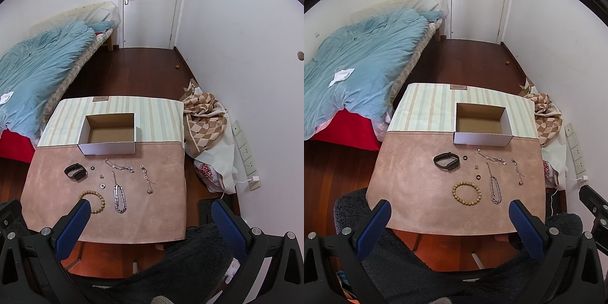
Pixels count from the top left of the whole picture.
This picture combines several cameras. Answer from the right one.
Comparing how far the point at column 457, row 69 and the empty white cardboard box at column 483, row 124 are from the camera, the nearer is the empty white cardboard box at column 483, row 124.
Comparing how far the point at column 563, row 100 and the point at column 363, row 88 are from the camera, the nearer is the point at column 363, row 88.
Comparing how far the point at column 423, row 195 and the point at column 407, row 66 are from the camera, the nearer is the point at column 423, row 195.
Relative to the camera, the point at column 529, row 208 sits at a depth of 38 cm.
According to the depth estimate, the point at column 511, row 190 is 40 cm from the camera.
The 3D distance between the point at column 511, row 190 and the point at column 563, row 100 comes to 91 cm.
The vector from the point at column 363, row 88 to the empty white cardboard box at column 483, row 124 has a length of 47 cm.
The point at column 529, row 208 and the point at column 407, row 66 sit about 88 cm from each other.
